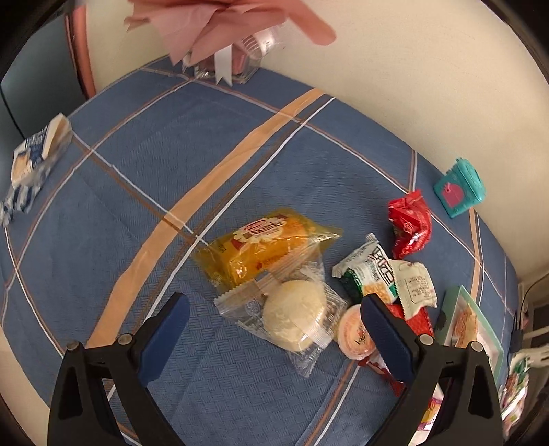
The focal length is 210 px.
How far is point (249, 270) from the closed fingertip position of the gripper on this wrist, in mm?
24

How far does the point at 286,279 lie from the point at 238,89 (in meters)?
0.332

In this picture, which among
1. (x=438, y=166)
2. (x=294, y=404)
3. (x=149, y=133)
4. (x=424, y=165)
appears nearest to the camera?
(x=294, y=404)

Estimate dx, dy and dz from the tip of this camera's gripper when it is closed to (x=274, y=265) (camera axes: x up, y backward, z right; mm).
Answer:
(14, -17, 1)

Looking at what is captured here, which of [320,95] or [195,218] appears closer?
[195,218]

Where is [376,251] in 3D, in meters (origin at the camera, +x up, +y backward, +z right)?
(-0.016, -0.194, 0.103)

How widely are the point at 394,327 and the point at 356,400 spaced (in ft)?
0.519

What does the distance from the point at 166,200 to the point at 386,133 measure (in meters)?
0.396

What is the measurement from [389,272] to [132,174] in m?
0.305

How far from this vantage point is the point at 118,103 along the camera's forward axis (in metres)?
0.248

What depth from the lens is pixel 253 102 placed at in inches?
11.47

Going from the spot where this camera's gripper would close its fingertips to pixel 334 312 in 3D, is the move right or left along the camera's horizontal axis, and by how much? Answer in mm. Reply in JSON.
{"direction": "right", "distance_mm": 47}

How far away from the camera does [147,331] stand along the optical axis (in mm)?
67

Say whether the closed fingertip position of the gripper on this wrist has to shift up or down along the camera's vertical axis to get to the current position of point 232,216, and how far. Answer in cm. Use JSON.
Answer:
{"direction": "up", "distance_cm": 5.4}

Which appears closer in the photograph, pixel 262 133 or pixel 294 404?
pixel 294 404

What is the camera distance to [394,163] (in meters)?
0.295

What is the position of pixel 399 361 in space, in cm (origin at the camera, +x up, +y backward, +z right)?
(-4.9, -6.1, 4.9)

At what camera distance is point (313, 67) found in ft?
1.097

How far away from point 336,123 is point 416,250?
235 mm

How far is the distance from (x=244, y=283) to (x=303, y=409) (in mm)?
139

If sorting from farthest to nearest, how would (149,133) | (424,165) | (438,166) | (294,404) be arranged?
(438,166) → (424,165) → (149,133) → (294,404)

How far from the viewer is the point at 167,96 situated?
0.268 metres

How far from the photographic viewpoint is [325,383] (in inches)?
6.27

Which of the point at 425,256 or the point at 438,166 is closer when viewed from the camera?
the point at 425,256

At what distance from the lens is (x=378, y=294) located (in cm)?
17.6

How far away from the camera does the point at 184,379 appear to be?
0.139 m

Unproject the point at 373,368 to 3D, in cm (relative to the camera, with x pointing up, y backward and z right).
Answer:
(-13.7, -16.8, 10.3)
